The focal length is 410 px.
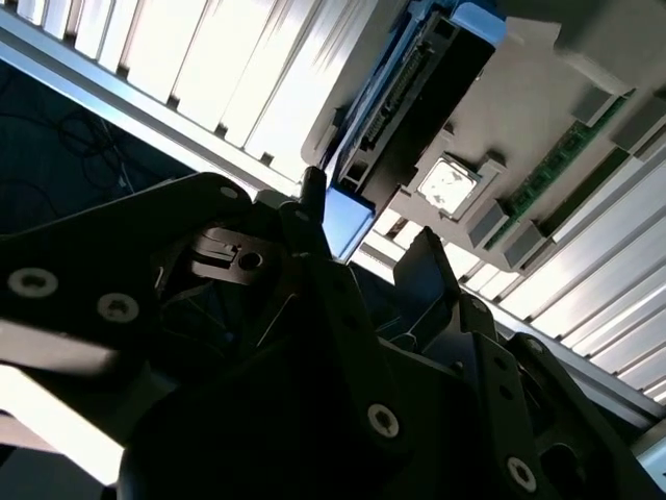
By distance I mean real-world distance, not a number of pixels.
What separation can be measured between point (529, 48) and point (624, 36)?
0.139m

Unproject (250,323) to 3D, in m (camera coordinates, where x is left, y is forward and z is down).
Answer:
(0.020, 0.099, 0.018)

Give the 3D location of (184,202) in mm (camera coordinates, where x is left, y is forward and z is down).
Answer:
(35, 97, -11)

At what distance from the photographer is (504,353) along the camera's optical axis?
9.6cm

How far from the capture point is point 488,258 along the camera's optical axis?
0.343 m

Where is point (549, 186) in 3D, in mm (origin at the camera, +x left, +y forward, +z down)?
(-163, 305, -45)

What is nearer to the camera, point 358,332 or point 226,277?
point 358,332

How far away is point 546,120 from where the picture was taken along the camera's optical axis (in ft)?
0.916

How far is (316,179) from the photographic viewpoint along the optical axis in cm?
14.6

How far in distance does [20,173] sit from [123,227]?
4.978ft

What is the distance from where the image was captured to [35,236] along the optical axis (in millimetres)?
70

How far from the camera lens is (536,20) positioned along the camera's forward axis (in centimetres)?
17.4

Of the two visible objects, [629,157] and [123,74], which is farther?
[123,74]

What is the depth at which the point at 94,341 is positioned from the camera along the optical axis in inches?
2.36

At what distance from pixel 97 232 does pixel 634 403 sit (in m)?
0.533

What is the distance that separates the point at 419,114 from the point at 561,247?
0.259 metres

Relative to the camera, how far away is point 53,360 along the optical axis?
6.1 cm

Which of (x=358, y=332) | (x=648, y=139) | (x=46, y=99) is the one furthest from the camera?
(x=46, y=99)

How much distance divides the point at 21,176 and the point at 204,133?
4.265 ft

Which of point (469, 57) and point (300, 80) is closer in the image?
point (469, 57)

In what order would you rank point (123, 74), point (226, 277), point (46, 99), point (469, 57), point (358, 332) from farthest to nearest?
point (46, 99)
point (123, 74)
point (469, 57)
point (226, 277)
point (358, 332)

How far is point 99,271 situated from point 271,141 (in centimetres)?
25.7

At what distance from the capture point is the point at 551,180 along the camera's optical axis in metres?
0.275
